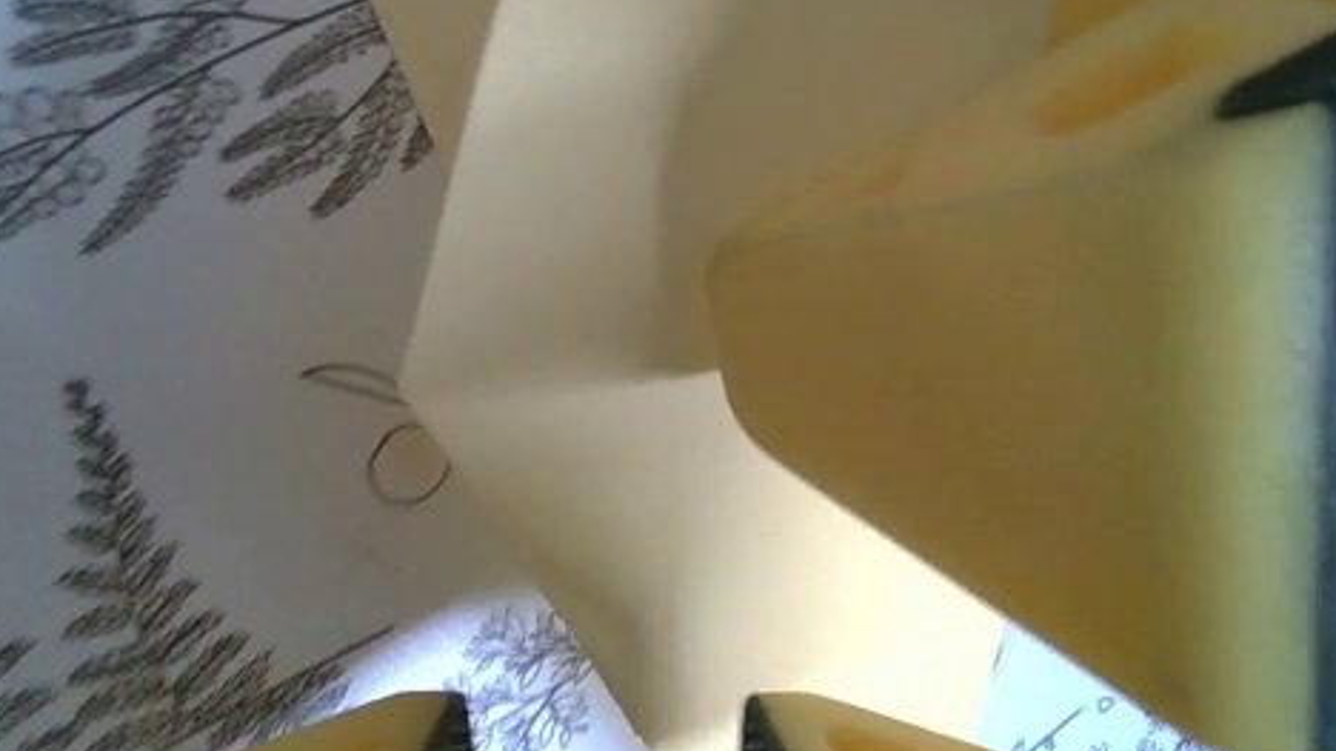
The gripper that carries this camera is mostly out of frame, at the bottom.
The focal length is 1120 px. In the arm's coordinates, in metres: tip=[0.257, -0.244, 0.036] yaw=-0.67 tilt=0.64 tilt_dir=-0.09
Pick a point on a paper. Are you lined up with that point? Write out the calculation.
Paper: pixel (720, 78)
Where the gripper would land if it went straight down: (489, 654)
Gap right in the picture: about 0.006 m
Gap up in the picture: about 0.054 m
Picture right, in the arm's axes = (cos(yaw), sin(yaw)) = (cos(-0.67), sin(-0.67)) = (0.784, -0.621)
Picture up, in the arm's axes = (-sin(yaw), cos(yaw)) = (0.621, 0.784)
Move = gap right * picture right + gap up * picture up = 0.006 * (0.784, -0.621) + 0.054 * (0.621, 0.784) = (0.038, 0.039) m
Target = tip + move = (0.257, -0.244) + (0.038, 0.039) = (0.295, -0.205) m
Distance to move = sqrt(0.038^2 + 0.039^2) = 0.054 m
Lined up (within 0.02 m)? 0.054 >= 0.02, so no
